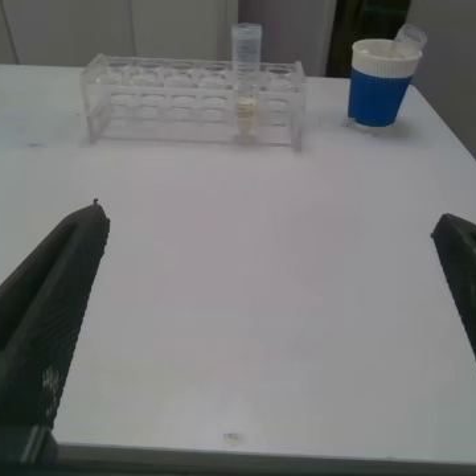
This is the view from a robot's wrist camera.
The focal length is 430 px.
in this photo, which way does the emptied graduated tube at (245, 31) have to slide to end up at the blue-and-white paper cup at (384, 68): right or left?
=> Right
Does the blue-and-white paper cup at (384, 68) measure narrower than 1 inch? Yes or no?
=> No
